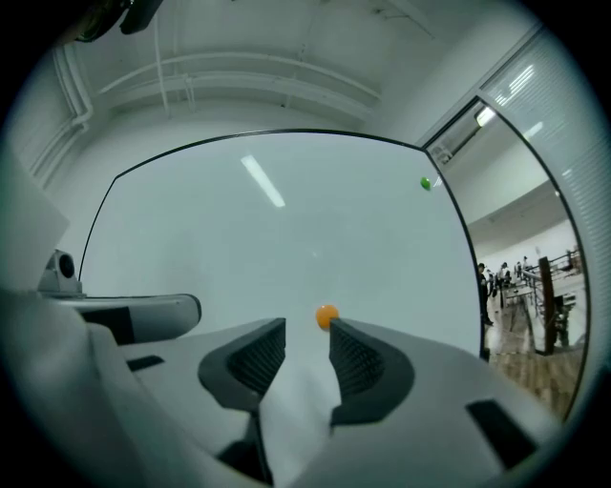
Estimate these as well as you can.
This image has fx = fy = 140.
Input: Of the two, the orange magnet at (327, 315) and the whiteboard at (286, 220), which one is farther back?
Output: The whiteboard.
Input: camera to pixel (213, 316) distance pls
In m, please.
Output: 0.167 meters.
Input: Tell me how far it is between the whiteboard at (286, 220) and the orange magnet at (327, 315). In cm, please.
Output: 14.9 centimeters.
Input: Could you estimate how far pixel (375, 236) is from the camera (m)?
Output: 0.220 meters.
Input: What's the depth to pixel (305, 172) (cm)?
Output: 26.0 centimeters.
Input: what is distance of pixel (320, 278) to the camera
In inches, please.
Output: 7.6 inches.
